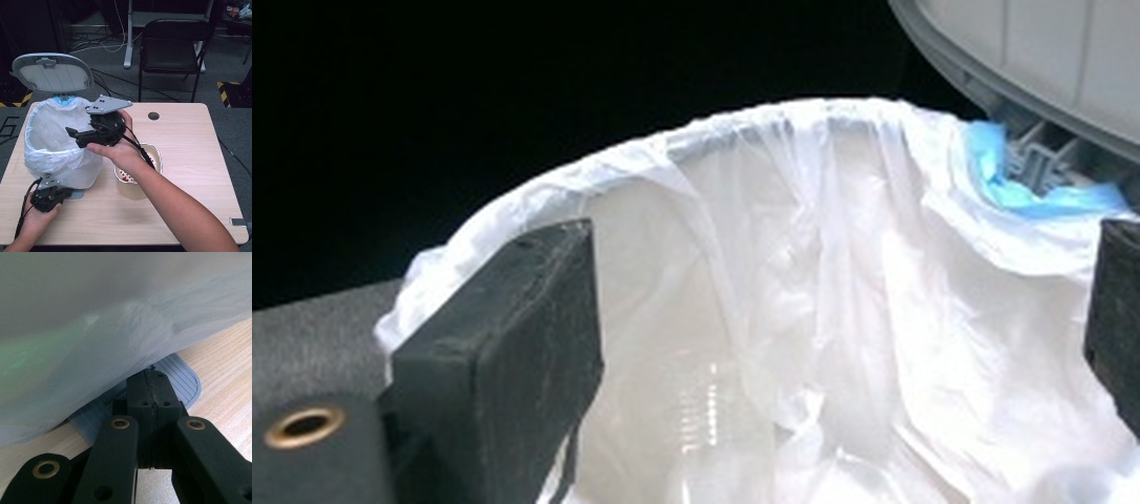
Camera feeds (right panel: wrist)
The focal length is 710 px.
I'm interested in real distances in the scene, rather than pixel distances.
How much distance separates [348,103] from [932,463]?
39.72 inches

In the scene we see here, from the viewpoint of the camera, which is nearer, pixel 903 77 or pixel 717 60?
pixel 717 60

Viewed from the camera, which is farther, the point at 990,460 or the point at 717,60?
the point at 717,60

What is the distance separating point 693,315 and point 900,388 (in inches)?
4.07

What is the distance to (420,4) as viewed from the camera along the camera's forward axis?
1002 millimetres

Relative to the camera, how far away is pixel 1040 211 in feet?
0.750

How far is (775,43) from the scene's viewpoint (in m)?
1.271

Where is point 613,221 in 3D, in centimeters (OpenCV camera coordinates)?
(-2.9, -1.2, 26.2)

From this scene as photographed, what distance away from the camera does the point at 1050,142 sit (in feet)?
0.785

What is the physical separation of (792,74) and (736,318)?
3.558 feet

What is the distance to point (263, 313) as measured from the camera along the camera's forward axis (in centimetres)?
142.5

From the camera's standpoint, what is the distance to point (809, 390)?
365 millimetres

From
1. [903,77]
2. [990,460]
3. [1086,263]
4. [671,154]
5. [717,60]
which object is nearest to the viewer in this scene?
[1086,263]

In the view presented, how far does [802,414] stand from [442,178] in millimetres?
981

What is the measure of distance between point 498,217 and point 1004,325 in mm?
187

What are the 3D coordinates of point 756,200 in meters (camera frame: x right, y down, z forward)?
(0.026, -0.021, 0.295)

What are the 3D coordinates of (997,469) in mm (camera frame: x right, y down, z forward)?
(124, 89, 283)

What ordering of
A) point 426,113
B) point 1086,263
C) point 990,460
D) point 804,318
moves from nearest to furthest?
1. point 1086,263
2. point 990,460
3. point 804,318
4. point 426,113

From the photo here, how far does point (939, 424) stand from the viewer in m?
0.308

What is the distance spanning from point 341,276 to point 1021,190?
4.178 feet

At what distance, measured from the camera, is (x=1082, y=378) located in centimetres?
24.1

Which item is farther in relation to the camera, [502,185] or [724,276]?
[502,185]

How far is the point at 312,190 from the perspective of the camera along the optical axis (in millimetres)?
1149
